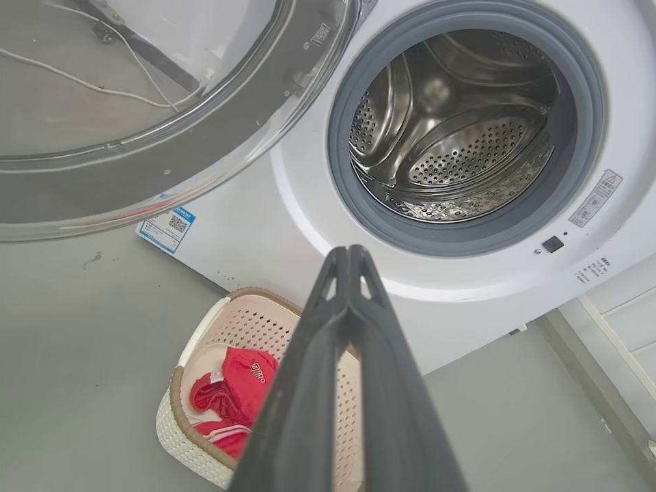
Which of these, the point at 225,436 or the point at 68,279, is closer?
the point at 225,436

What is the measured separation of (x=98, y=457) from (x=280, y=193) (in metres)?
0.41

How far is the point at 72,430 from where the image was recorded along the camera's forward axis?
0.44 m

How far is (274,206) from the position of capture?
0.52 metres

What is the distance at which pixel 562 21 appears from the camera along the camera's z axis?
0.32 m

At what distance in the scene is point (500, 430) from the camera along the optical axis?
3.065ft

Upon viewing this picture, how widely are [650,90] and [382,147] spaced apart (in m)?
0.55

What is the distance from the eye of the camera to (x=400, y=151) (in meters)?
0.83

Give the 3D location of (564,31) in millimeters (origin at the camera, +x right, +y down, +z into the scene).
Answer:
(249, -228, 323)

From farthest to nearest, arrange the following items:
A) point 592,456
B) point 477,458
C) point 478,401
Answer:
point 592,456 → point 478,401 → point 477,458

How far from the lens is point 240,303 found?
0.54 meters

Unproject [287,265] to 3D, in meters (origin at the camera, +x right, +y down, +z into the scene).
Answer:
(-0.069, 0.033, 0.580)

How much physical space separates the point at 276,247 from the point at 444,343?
0.35 m

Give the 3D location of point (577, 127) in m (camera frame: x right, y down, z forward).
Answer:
(0.301, -0.144, 0.376)

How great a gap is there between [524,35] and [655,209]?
280 mm

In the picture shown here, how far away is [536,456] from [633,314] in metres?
0.95

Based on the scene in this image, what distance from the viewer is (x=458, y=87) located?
2.334ft

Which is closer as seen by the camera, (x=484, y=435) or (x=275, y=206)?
(x=275, y=206)

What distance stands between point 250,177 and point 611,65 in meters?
0.46

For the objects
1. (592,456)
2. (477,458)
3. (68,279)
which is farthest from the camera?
(592,456)

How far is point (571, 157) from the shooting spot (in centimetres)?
39.6

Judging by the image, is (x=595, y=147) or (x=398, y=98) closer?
(x=595, y=147)

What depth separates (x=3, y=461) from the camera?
386mm
